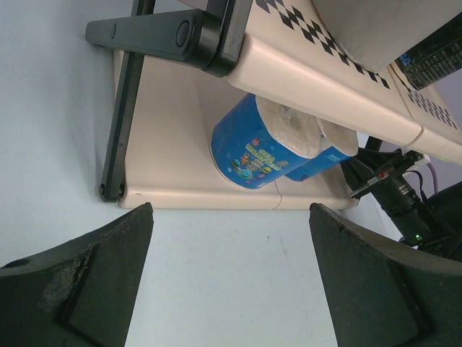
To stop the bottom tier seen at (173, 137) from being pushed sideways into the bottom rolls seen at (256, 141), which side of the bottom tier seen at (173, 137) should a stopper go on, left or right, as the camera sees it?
right
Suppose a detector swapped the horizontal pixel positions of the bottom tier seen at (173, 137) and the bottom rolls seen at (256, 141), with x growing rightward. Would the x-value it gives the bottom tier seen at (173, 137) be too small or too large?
too large
